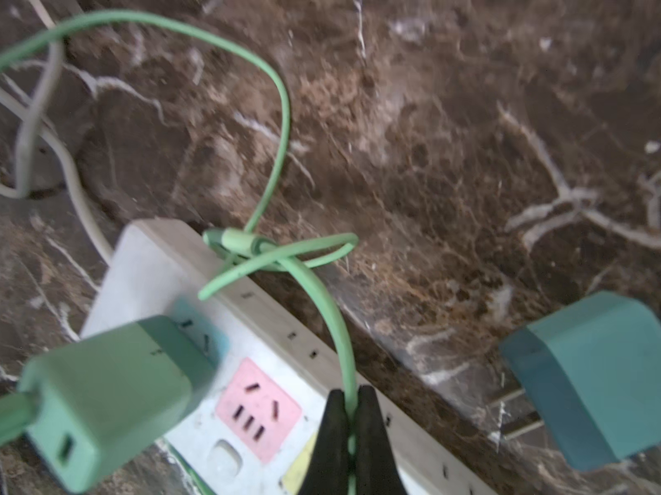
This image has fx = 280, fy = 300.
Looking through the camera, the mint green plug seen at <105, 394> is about 98 millimetres away.
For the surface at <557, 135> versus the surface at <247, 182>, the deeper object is the surface at <247, 182>.
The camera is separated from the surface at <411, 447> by 114 millimetres.
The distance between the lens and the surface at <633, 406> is 81 millimetres.
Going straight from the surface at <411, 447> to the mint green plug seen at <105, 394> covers 114 millimetres.
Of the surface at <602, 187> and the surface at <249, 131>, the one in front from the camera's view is the surface at <602, 187>.
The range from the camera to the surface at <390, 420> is 120 millimetres.
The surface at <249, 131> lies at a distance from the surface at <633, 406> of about 190 millimetres.
